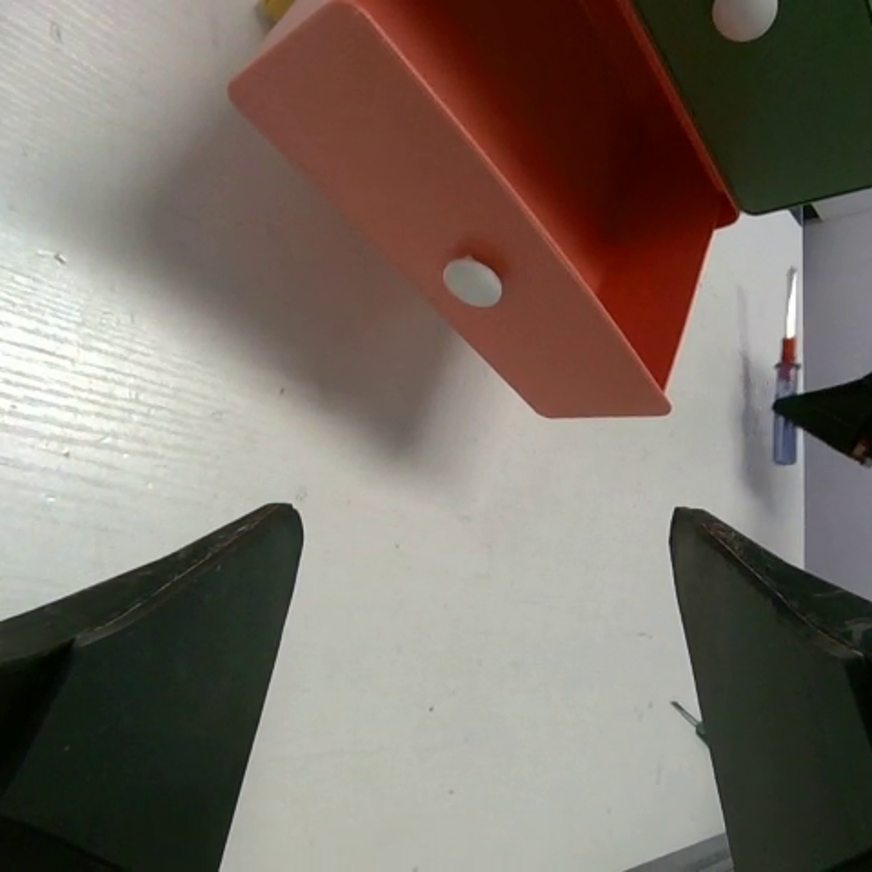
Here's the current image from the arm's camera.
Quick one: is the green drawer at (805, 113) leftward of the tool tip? No
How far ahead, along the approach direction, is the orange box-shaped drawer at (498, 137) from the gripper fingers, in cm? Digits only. 21.7
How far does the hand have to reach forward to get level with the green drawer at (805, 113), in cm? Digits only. 19.2
